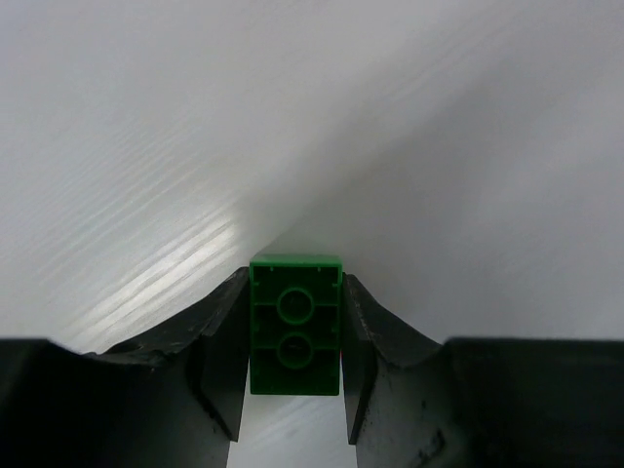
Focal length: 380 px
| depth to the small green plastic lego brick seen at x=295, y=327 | 131 millimetres |
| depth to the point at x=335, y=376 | 132 millimetres |
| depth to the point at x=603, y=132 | 148 millimetres |
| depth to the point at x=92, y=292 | 149 millimetres |
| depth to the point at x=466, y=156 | 147 millimetres |
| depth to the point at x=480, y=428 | 33 millimetres |
